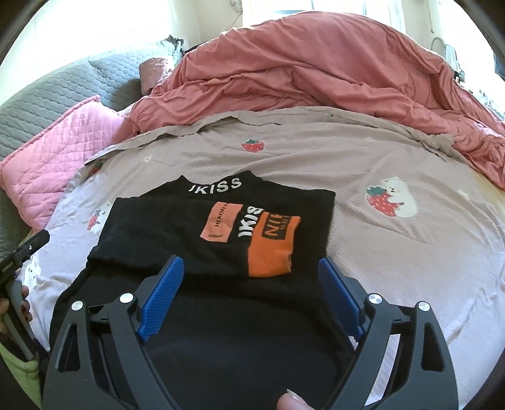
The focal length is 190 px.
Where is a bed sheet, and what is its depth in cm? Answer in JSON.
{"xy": [410, 252], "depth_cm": 18.1}
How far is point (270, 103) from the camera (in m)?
0.542
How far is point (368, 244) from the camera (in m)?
0.207
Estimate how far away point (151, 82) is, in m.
0.887
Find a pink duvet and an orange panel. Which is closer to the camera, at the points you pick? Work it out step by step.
Pink duvet: at (315, 79), depth ~ 44.0 cm
Orange panel: at (271, 246), depth ~ 21.8 cm
Depths: 21.8 < 44.0
Answer: orange panel
